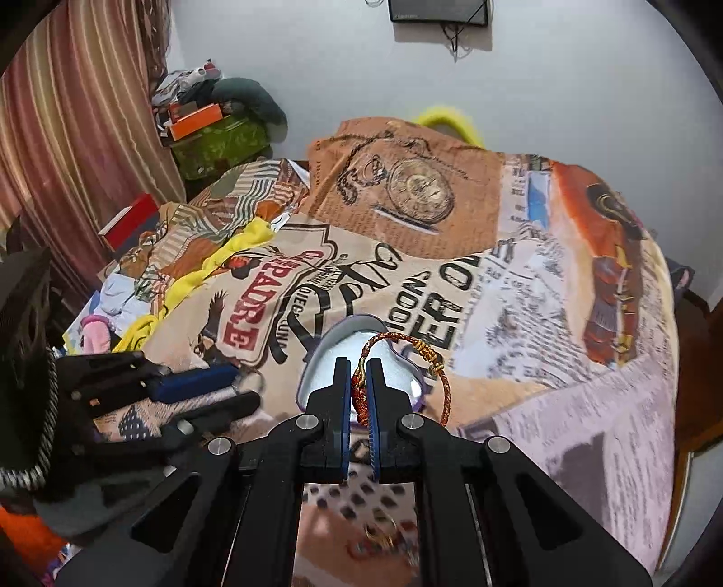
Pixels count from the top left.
Point (245, 120) is how far from the camera? Tell me briefly.
Answer: Roughly 1246 mm.
Point (523, 414) is how far from the camera? Tell me briefly.
Answer: Roughly 166 mm.
Point (261, 235) is how far from the camera? Tell me briefly.
Answer: Roughly 496 mm.
